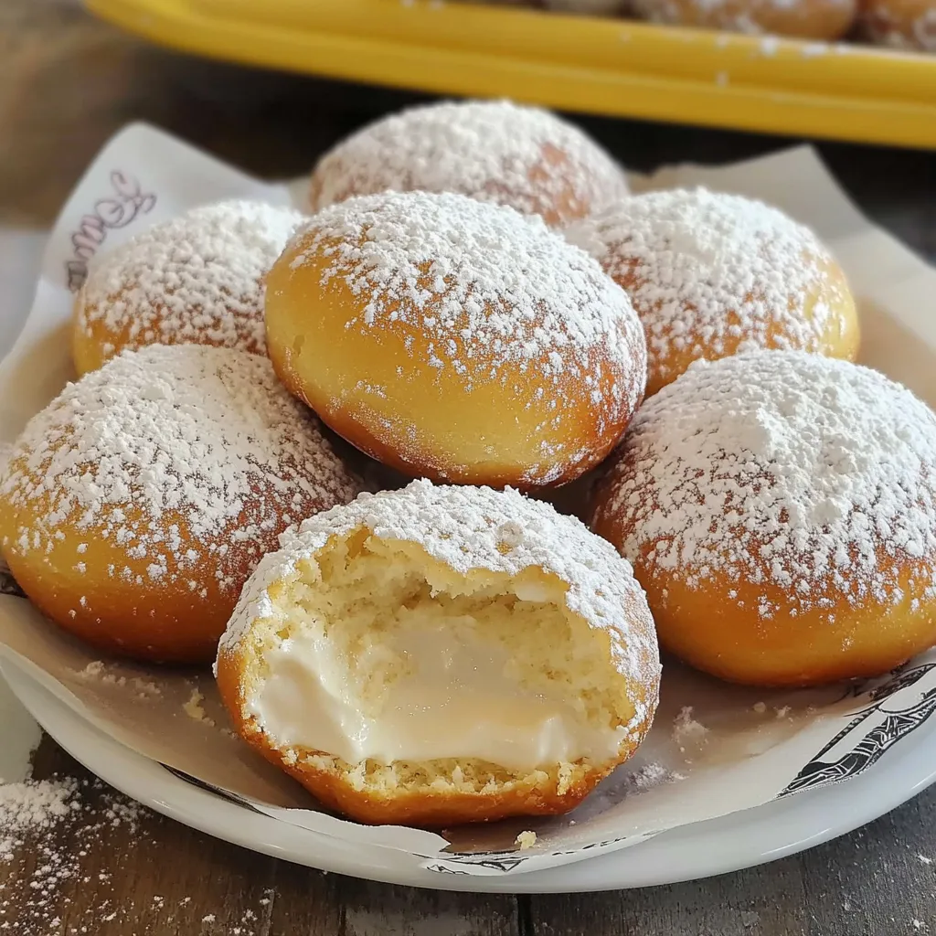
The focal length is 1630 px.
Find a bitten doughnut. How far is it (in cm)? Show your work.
Position in the image: (441, 657)
Endpoints: (220, 654), (658, 661)
Apparent size = sqrt((658 - 220)^2 + (661 - 654)^2) = 438 px
True size ≈ 7.8 cm
Distance = focal length * true size / apparent size = 1630 * 7.8 / 438 = 29.0 cm
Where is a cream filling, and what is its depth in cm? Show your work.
Position in the image: (421, 704)
Endpoints: (264, 685), (623, 727)
Apparent size = sqrt((623 - 264)^2 + (727 - 685)^2) = 361 px
True size ≈ 6.4 cm
Distance = focal length * true size / apparent size = 1630 * 6.4 / 361 = 28.9 cm
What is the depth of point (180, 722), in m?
0.30
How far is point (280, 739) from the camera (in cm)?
28.3
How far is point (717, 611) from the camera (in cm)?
31.4
